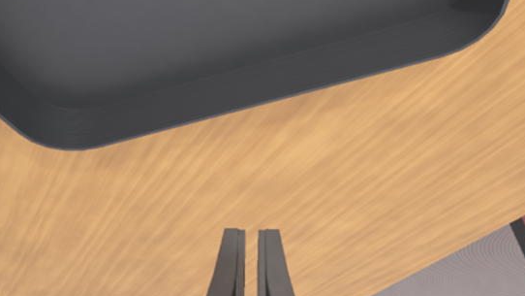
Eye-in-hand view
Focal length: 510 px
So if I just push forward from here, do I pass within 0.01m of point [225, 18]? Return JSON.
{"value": false}
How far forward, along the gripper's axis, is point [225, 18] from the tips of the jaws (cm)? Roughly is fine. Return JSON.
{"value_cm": 14}
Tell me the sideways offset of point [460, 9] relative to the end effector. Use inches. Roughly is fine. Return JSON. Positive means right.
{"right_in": 4}
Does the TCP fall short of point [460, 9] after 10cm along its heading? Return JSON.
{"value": true}
